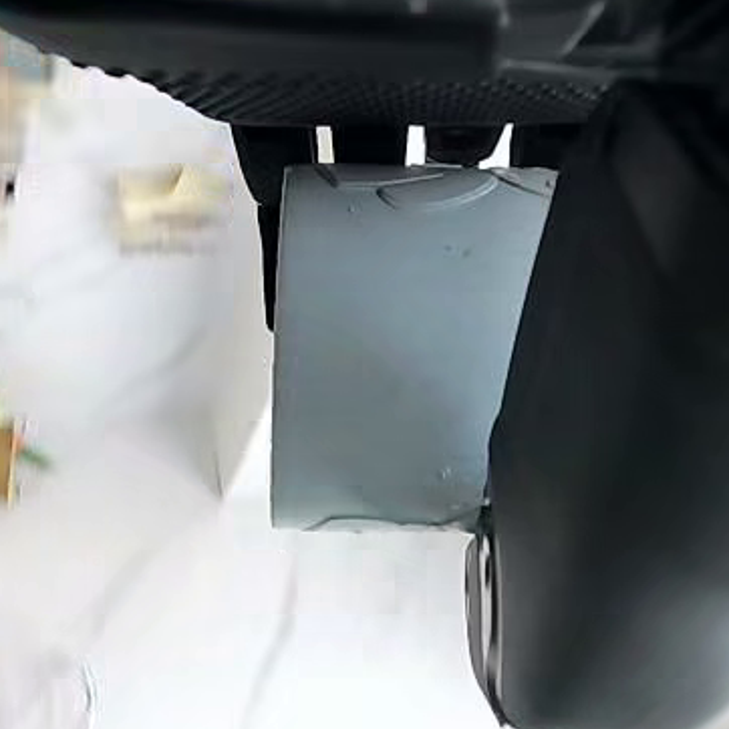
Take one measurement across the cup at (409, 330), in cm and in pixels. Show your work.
Actual size ≈ 6.4 cm
Edges: (400, 525), (418, 167)
Size in pixels = √((418 - 400)² + (525 - 167)²) = 358 px
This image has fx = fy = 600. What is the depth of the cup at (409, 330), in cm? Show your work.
Depth = focal length · actual size / size in pixels = 600 · 6.4 / 358 = 10.7 cm
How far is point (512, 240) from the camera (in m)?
0.10
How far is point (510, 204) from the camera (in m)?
0.10
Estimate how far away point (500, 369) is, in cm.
10.1
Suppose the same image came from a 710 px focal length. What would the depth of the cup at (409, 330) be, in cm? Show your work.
Depth = focal length · actual size / size in pixels = 710 · 6.4 / 358 = 12.7 cm
